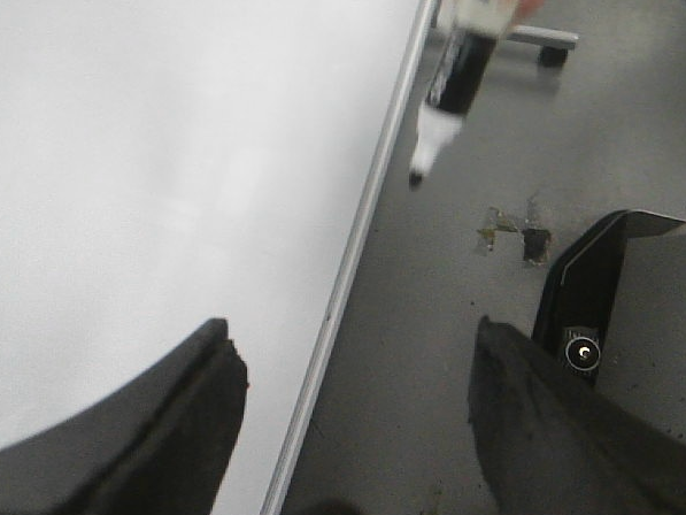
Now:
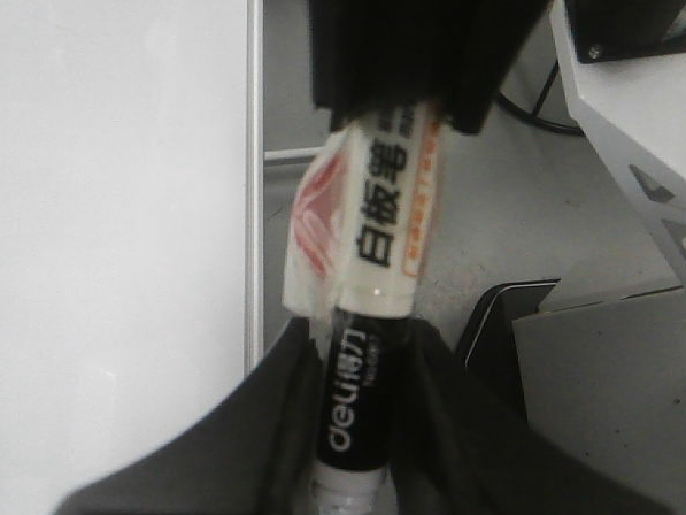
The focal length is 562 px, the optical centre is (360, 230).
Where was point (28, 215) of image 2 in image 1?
out of view
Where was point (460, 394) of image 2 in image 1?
on the gripper
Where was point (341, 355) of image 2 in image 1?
moved
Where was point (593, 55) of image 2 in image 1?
out of view
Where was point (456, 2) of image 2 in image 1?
moved
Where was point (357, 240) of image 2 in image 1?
moved
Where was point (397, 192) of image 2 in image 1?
moved
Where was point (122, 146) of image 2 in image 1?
out of view
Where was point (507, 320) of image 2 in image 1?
[623, 239]
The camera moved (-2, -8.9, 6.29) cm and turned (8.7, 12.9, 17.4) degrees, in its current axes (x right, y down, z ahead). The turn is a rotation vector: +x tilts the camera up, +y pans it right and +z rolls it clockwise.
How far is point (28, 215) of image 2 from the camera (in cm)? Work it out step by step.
Match in image 1: out of view, so can't triangulate
Depth by eye: about 30.0 cm
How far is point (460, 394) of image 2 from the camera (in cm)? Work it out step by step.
Match in image 1: it moves with the camera, so can't triangulate
Depth by eye: about 8.9 cm
